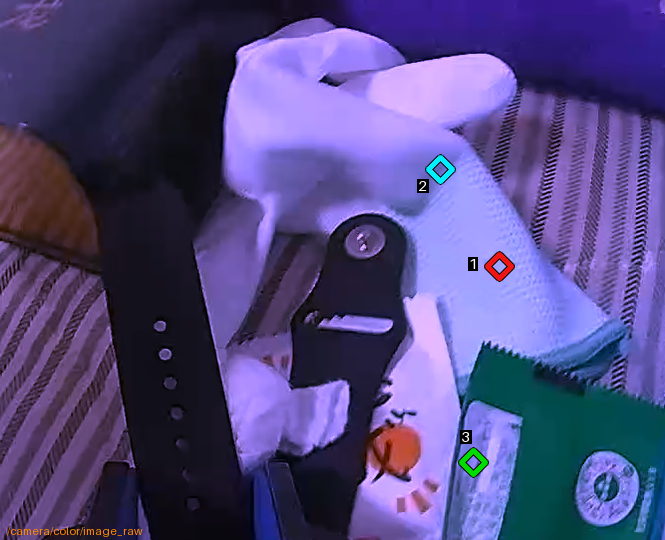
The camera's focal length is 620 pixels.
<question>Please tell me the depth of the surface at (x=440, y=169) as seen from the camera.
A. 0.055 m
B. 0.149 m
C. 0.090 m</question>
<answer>B</answer>
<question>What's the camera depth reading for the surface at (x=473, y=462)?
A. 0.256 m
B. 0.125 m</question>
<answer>B</answer>
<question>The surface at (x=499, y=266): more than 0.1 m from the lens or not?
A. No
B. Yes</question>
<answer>B</answer>
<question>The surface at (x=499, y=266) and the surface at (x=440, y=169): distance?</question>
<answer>0.027 m</answer>
